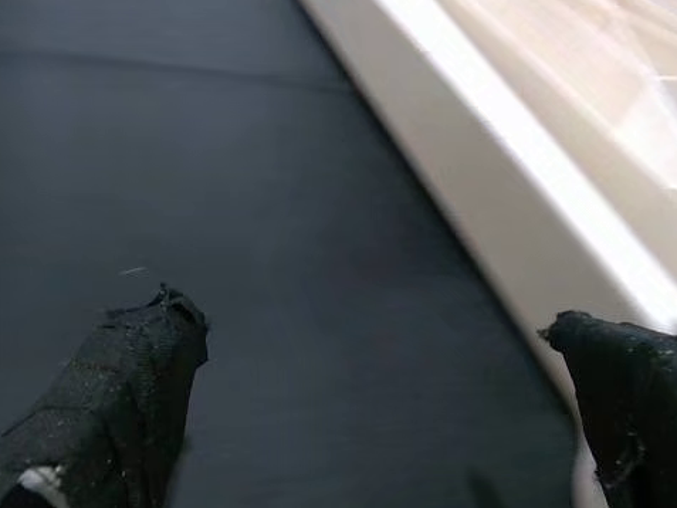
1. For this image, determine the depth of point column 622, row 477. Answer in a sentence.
The depth is 81 millimeters.
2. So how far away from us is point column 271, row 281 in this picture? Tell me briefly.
177 millimeters.
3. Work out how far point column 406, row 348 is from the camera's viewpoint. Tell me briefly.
Somewhere near 173 millimeters.
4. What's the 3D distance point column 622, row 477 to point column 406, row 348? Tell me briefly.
94 millimeters or so.
